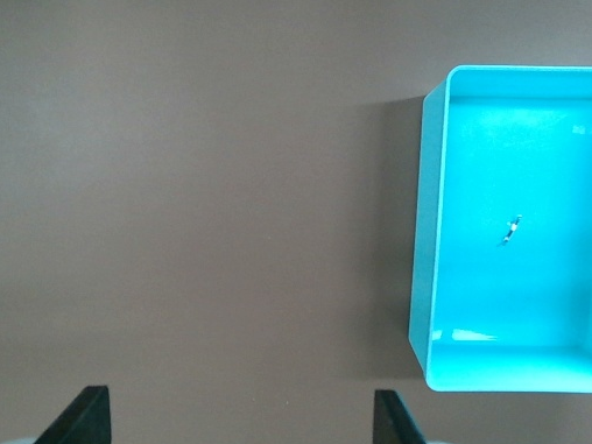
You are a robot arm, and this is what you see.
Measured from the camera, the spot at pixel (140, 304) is five hundred forty-seven millimetres away.
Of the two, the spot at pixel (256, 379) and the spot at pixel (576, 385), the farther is the spot at pixel (256, 379).
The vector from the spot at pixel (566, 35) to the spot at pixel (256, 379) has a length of five hundred forty-five millimetres.
